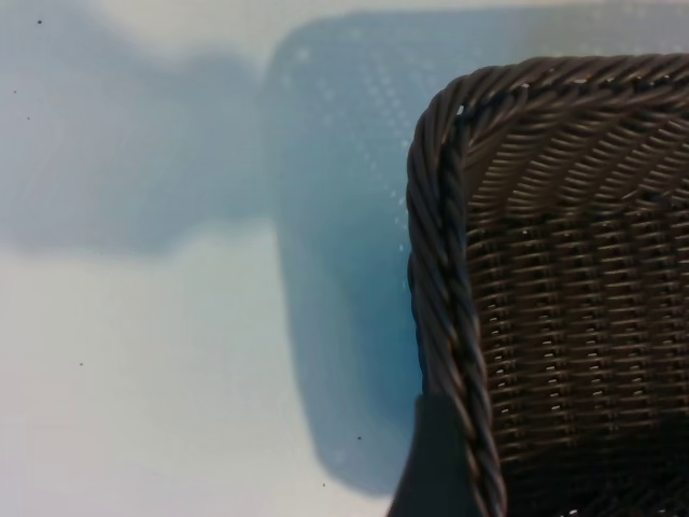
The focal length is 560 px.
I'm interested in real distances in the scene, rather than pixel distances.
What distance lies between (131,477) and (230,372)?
0.048 meters

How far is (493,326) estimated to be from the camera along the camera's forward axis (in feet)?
0.734

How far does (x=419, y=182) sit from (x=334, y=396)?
103 mm

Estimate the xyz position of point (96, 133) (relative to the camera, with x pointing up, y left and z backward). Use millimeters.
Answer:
(40, 93, -204)

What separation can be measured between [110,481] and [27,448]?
0.096 feet

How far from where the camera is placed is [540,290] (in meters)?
0.229

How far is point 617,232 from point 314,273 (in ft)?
0.422

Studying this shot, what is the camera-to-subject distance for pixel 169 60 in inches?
8.40

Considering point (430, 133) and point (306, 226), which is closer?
point (430, 133)

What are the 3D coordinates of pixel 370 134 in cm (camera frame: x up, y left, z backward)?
(4.6, -0.8, -23.3)

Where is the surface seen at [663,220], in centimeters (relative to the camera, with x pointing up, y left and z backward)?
(1.0, -13.4, -24.0)

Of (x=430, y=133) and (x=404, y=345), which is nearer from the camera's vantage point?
(x=430, y=133)

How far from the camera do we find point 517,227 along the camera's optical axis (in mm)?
227

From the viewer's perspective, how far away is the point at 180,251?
0.207 m

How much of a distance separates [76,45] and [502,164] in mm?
159

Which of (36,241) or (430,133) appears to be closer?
(430,133)

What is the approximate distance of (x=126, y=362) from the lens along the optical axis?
0.652ft

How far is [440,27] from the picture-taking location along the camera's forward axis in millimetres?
247

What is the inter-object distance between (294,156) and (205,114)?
0.037 meters

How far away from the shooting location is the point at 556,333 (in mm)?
229

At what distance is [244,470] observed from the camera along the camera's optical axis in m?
0.206
